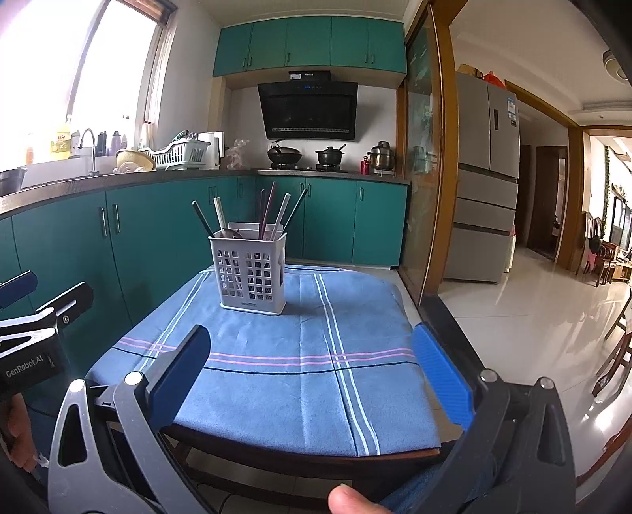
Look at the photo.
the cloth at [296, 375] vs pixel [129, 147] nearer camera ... The cloth at [296, 375]
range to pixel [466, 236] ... 1.72 meters
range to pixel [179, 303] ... 0.49 meters
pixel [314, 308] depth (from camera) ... 0.51 meters
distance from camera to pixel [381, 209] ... 1.93 meters
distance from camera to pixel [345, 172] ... 2.33 meters
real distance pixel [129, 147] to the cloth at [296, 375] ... 1.60 meters
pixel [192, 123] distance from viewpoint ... 1.67 meters
